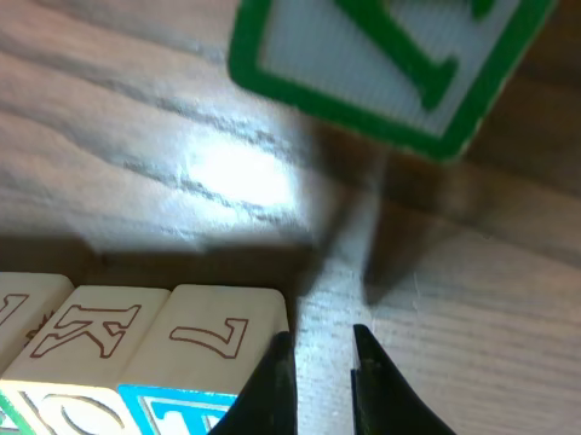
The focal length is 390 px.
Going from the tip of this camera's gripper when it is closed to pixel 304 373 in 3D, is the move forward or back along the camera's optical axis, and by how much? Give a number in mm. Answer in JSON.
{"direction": "forward", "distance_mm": 26}

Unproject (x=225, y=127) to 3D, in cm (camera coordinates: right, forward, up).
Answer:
(-1.3, 8.0, 1.8)

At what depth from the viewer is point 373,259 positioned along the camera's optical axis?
0.304 ft

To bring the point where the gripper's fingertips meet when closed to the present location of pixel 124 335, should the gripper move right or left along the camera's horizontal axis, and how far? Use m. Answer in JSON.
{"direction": "left", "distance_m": 0.044}

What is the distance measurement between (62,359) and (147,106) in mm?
61

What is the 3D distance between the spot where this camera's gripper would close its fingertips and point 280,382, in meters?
0.027

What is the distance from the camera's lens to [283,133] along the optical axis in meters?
0.079

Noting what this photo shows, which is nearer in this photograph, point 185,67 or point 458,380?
point 185,67

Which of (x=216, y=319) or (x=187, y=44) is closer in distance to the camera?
(x=187, y=44)

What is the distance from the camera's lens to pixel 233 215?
0.302ft

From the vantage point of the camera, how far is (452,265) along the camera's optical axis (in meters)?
0.090

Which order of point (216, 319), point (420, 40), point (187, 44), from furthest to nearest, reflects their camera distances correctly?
point (216, 319) → point (187, 44) → point (420, 40)

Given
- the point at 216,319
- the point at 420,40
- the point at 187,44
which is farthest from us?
the point at 216,319

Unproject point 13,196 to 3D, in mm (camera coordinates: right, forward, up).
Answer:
(-68, 99, 5)

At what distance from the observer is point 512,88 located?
0.067m

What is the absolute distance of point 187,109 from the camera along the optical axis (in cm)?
7.9

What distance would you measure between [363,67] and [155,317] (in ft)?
0.271

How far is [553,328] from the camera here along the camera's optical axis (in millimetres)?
96

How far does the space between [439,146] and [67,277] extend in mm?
107

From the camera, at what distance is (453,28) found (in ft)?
0.125

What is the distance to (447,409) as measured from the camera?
0.120m

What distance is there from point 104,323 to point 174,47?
2.67 inches

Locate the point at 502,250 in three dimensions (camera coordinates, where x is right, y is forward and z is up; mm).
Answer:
(48, 86, -8)

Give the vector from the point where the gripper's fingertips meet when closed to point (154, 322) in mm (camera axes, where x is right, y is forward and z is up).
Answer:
(-37, 2, 9)

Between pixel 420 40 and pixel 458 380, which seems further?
pixel 458 380

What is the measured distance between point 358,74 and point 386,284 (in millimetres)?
66
